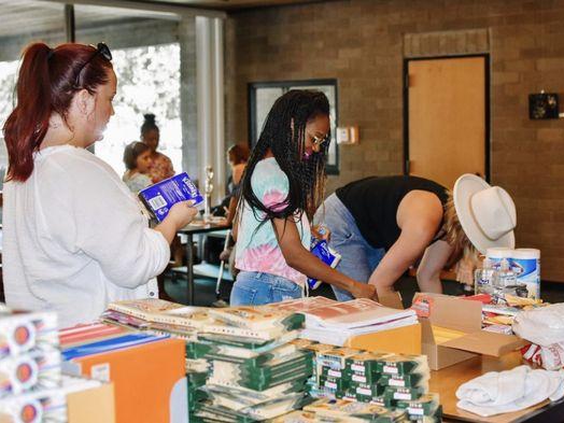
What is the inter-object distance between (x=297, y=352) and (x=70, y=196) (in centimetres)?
61

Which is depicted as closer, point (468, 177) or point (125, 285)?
point (125, 285)

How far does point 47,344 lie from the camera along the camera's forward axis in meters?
1.24

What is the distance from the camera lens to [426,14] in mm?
9239

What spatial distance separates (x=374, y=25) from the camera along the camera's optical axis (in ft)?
31.7

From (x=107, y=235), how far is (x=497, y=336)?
1187 mm

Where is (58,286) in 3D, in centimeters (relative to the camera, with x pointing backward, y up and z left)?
(-206, -17, 51)

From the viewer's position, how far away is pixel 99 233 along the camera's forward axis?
1929 millimetres

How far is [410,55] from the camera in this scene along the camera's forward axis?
9.38 meters

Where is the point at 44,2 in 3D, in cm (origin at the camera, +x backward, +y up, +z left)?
(-908, 210, 239)

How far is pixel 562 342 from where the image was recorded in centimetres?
245

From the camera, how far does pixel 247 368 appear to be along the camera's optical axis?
1658mm

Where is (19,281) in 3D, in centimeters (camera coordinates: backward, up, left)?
(-211, -16, 61)

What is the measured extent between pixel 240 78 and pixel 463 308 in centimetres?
841

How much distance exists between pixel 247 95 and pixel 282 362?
928cm

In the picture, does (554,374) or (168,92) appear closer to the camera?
(554,374)

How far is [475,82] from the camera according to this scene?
29.5 feet

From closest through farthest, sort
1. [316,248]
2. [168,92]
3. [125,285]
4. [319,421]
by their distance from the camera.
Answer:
[319,421] → [125,285] → [316,248] → [168,92]

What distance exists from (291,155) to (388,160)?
6888 millimetres

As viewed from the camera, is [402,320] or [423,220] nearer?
[402,320]

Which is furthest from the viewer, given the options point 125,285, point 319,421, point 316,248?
point 316,248

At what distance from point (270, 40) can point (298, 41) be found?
425 mm

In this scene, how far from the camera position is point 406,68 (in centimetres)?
942
